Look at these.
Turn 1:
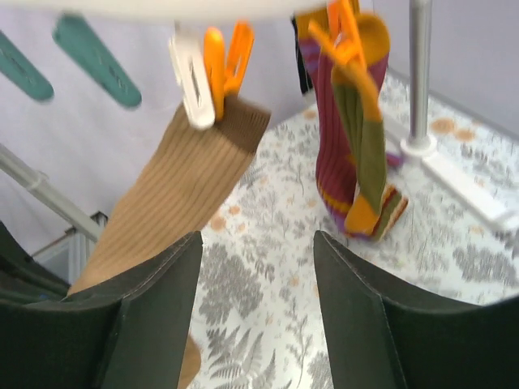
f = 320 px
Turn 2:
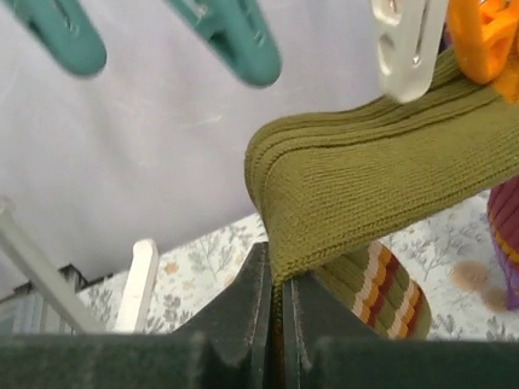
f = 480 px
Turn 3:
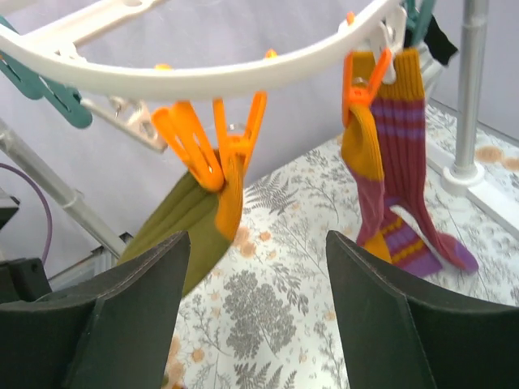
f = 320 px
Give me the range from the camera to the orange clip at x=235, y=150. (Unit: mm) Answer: 179
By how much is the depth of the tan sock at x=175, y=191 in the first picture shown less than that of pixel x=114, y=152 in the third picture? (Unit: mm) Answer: 378
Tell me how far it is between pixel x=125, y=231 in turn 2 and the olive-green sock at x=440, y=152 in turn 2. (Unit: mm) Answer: 616
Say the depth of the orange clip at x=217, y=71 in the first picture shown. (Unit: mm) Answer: 178
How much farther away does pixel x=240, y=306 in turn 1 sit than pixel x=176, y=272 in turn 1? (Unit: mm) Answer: 374
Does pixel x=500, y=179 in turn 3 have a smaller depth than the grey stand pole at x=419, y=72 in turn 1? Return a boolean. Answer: false
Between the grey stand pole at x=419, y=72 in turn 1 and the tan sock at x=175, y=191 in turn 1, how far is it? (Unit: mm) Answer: 360
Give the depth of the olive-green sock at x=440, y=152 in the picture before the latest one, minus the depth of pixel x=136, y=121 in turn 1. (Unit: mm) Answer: -482
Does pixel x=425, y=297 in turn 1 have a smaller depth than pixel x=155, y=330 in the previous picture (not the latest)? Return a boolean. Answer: true
